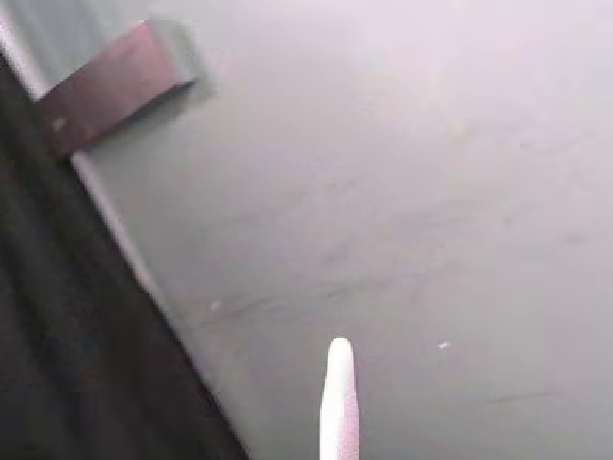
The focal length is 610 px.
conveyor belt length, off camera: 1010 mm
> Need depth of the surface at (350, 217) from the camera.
77.6 centimetres
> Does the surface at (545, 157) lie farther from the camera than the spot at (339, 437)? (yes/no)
yes
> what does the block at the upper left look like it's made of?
It looks like wood, probably stained or painted reddish-brown.
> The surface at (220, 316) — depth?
93.7 centimetres
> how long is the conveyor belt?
The conveyor belt is 1010 mm long.
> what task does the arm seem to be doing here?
Unclear, maybe approaching a block
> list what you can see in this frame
A grey scuffed surface, a reddish-brown block, a dark area along the left side, and a white rounded tip at the bottom.
